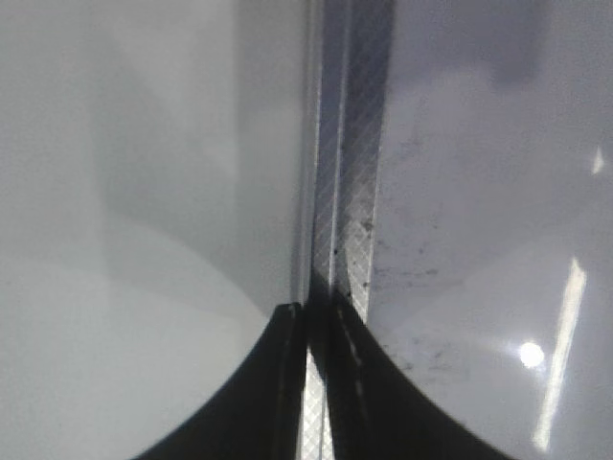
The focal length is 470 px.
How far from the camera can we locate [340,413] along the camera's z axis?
3.55 inches

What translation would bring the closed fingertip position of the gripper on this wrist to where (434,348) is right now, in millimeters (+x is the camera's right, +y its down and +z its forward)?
(33, 5, 9)

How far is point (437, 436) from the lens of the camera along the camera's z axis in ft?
0.215

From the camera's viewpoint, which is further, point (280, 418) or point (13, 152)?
point (13, 152)

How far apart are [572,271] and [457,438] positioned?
8.1cm

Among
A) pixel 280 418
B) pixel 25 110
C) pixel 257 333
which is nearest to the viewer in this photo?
pixel 280 418

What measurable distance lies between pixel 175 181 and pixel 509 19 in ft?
0.266

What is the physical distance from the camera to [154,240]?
109mm

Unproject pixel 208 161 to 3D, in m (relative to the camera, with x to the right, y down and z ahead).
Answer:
(-0.022, -0.012, 0.106)

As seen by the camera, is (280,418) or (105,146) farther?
(105,146)

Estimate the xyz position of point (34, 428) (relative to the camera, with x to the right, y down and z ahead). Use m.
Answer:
(-0.068, 0.054, 0.118)

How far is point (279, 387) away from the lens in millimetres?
79

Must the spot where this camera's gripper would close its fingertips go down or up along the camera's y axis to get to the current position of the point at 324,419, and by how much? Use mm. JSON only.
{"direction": "down", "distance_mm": 24}

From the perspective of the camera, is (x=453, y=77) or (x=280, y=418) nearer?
(x=280, y=418)

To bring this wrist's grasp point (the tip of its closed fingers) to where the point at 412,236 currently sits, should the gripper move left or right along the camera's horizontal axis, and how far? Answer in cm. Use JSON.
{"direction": "right", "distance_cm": 2.4}

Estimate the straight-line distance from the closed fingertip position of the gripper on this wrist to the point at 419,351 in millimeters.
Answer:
30

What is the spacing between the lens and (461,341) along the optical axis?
0.426 feet

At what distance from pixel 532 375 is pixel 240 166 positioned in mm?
103

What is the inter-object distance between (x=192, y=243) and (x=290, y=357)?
1.49 inches

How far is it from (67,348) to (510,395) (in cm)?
12.1

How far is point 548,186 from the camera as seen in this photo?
117 millimetres

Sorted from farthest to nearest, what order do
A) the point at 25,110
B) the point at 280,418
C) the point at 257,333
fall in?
the point at 257,333 > the point at 25,110 > the point at 280,418

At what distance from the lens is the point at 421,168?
111 mm

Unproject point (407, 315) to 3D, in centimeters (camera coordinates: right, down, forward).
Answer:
(2.7, 2.7, 12.4)

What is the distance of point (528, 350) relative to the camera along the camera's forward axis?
5.29 inches

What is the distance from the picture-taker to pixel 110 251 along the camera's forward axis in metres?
0.108

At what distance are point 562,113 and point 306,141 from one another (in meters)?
0.061
